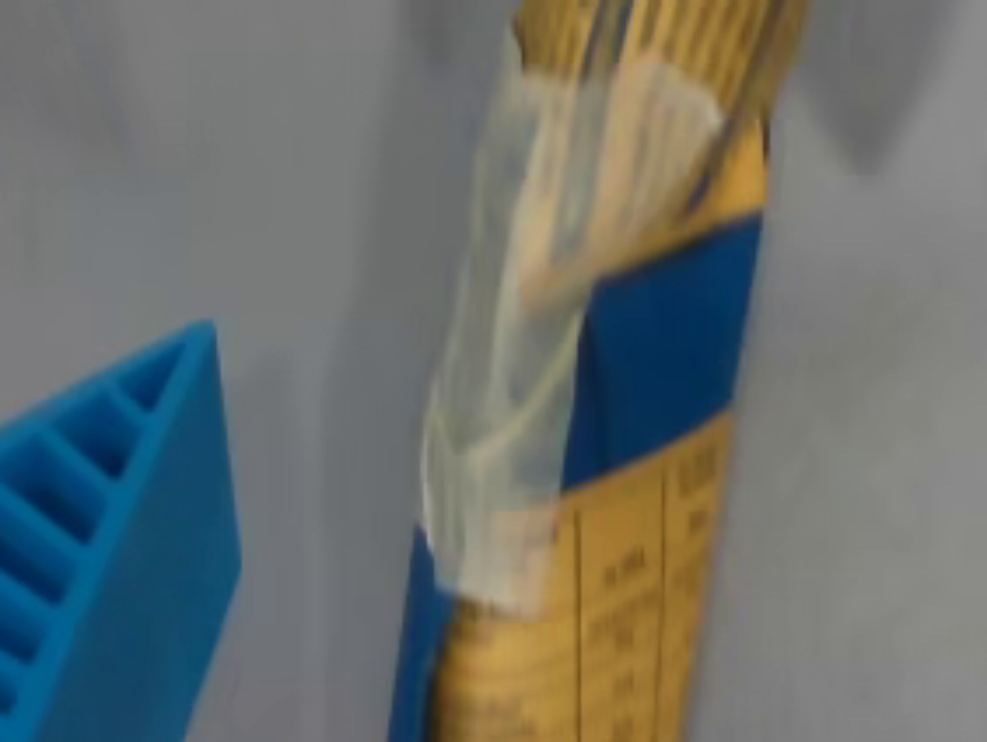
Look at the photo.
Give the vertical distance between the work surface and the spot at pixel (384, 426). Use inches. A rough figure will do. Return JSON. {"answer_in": 0}
